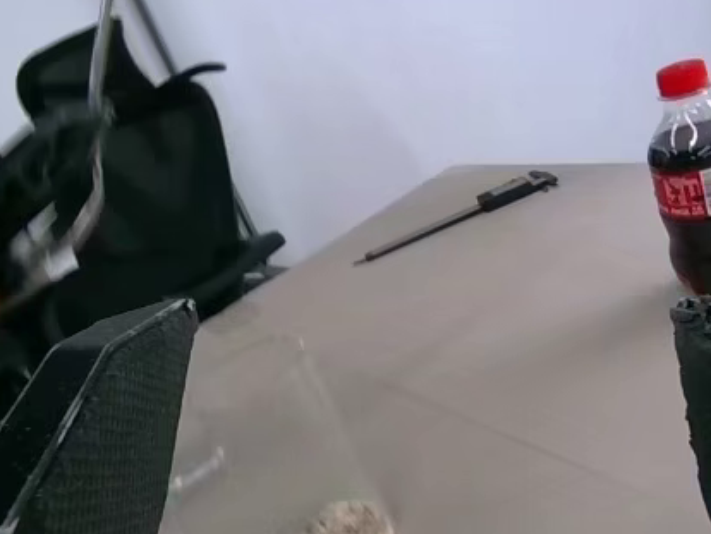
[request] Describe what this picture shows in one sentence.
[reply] A gripper's dark fingers frame a pale tabletop holding a caliper and a bottle of dark drink, with a black chair beside the table and a plain light wall behind.
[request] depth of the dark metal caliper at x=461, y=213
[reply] 29.0 inches
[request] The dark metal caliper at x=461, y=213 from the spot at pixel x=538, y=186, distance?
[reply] 3.4 inches
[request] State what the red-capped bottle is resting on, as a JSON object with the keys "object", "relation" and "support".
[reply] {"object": "red-capped bottle", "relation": "on", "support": "table"}
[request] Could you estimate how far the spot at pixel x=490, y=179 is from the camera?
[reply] 31.7 inches
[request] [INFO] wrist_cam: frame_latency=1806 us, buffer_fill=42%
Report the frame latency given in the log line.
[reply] The frame latency is 1806 us.
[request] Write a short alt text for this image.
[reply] Gripper view of a table with a caliper and a bottle of dark soda, next to a black chair.
